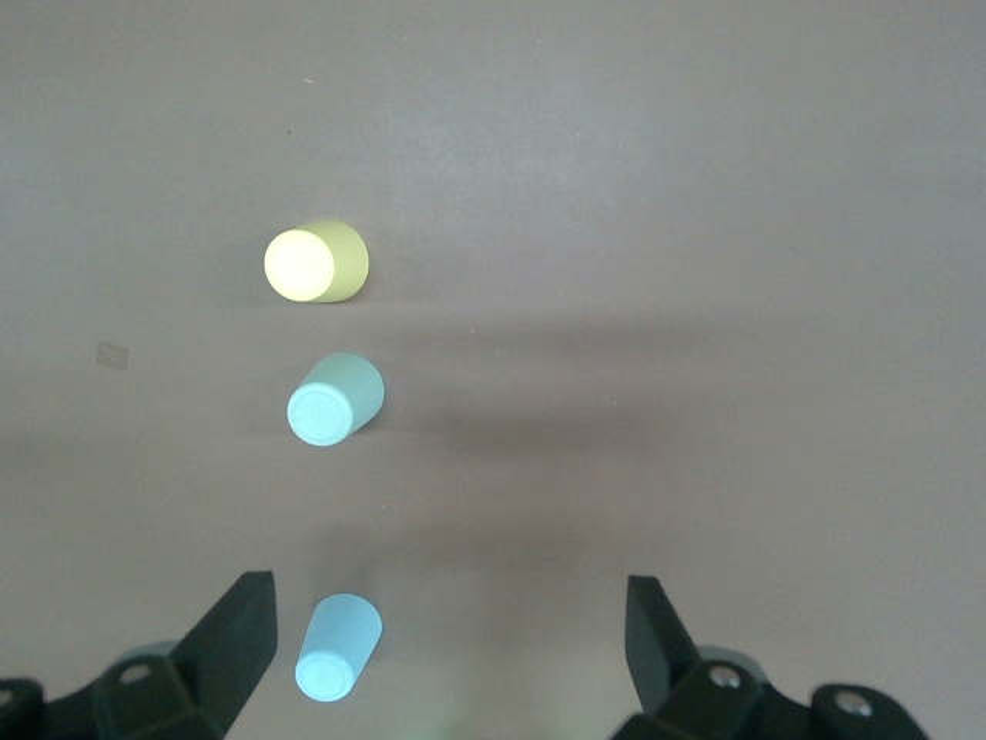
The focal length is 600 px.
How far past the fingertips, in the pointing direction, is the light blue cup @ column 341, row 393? 0.341 m
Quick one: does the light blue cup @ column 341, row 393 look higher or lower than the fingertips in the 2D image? higher
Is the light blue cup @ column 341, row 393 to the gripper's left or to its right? left
